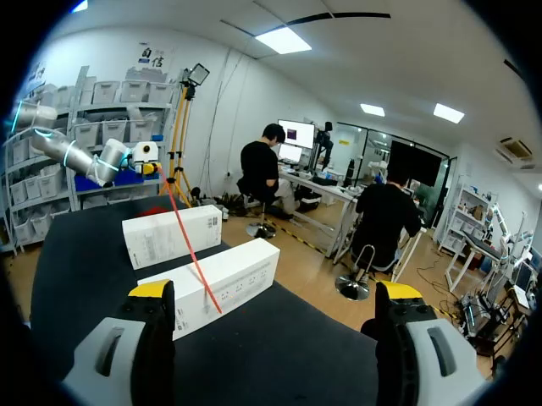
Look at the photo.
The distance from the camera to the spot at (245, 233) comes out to 2.13 m.
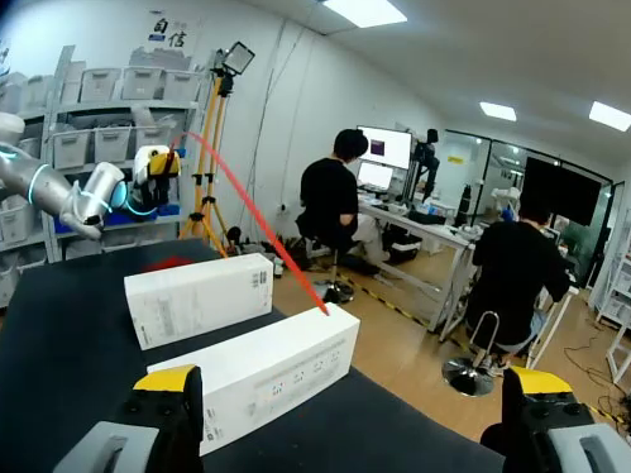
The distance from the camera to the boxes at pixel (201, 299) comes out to 0.41 m.
